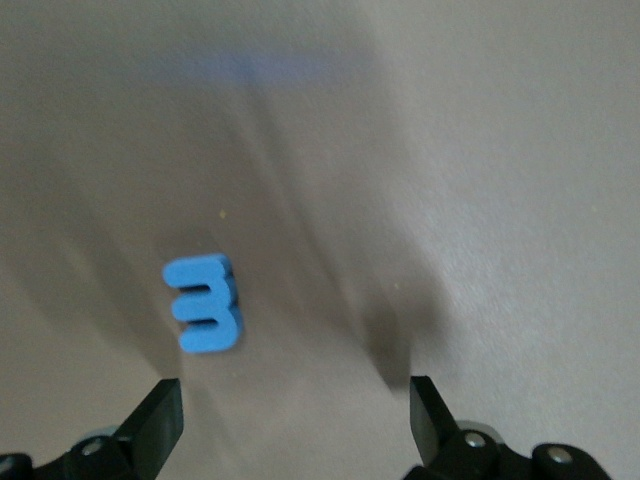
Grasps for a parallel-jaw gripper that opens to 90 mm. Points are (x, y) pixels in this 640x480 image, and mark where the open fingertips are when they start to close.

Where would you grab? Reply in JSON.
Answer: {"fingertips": [[149, 308], [264, 292]]}

